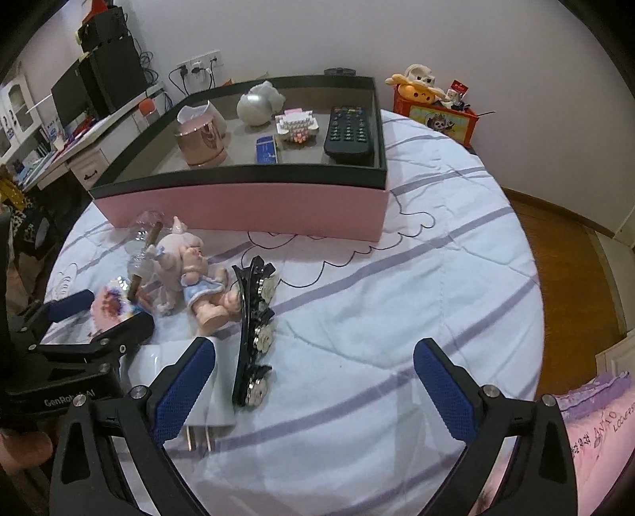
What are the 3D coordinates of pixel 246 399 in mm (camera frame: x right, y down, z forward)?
(-35, 67, 113)

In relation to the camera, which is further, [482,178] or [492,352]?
[482,178]

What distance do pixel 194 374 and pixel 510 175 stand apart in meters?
1.682

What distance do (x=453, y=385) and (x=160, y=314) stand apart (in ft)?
0.590

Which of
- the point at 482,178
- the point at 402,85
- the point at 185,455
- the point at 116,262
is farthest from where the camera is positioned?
the point at 402,85

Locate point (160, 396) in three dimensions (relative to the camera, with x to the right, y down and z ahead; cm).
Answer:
(-5.1, 4.2, 6.2)

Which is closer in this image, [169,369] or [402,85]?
[169,369]

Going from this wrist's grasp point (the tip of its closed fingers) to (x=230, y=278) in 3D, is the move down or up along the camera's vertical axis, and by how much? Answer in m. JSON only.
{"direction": "up", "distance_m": 0.032}

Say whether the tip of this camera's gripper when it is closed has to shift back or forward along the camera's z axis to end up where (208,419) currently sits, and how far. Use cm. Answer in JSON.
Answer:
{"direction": "back", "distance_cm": 3.0}

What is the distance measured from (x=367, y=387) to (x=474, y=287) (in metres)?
0.099

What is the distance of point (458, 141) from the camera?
2.523ft

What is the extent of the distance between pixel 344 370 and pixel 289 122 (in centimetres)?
23.2

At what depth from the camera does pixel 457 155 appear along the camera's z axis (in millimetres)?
221

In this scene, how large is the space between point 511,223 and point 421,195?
97 millimetres

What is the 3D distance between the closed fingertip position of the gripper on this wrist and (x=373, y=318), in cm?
3.6

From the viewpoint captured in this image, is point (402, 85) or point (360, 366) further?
point (402, 85)

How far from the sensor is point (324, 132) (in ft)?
0.825

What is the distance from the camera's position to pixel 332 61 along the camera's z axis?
2.483 feet

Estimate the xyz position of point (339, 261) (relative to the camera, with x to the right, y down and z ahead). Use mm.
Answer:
(17, -7, 161)

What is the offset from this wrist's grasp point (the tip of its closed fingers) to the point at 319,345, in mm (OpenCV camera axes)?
(2, 5, 4)

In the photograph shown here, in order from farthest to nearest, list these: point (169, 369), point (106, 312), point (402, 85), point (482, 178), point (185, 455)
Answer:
point (402, 85), point (482, 178), point (106, 312), point (185, 455), point (169, 369)

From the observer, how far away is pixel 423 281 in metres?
0.148

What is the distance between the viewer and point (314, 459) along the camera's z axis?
0.324 ft

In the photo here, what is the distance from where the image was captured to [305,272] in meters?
0.159

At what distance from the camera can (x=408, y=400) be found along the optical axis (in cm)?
11.1

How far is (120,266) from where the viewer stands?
17.7 cm

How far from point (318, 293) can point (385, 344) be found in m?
0.051
